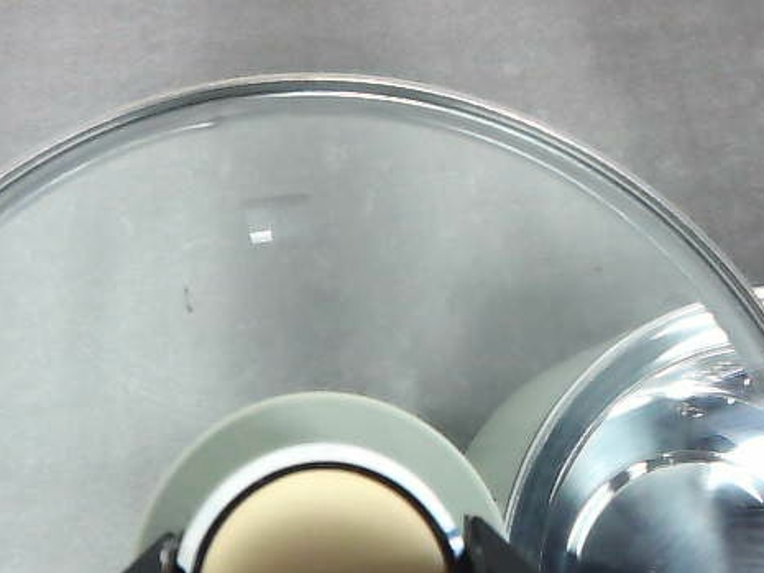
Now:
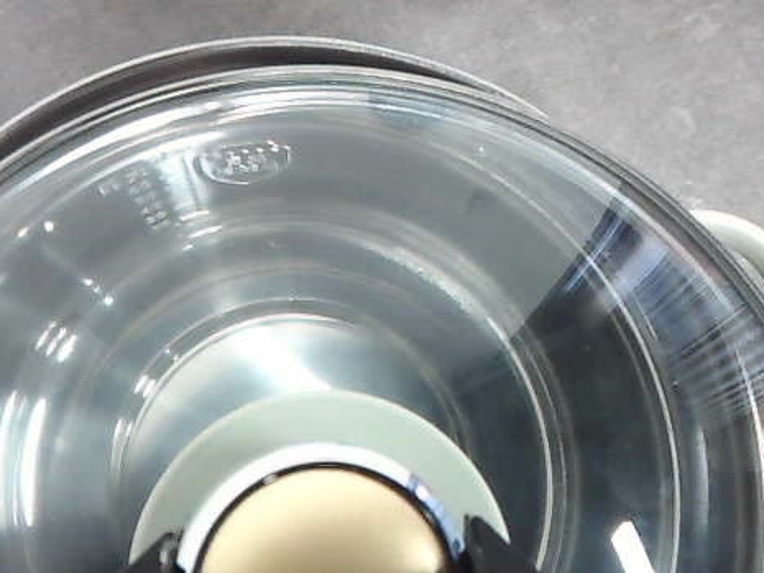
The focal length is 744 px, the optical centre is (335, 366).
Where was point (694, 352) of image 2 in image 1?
out of view
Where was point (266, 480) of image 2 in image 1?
moved
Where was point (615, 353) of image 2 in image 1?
out of view
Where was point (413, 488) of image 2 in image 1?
moved
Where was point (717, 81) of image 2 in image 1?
out of view
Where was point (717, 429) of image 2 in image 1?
out of view
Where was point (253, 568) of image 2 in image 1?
moved
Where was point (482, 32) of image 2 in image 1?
out of view
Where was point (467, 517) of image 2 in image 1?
on the gripper
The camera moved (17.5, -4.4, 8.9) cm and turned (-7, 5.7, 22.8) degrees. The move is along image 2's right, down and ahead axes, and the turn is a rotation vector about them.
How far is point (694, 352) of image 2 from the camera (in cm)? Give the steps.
In image 1: out of view, so can't triangulate
Estimated depth ≈ 18.6 cm
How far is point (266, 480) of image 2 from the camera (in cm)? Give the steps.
In image 1: it moved, so can't triangulate
Estimated depth ≈ 10.5 cm
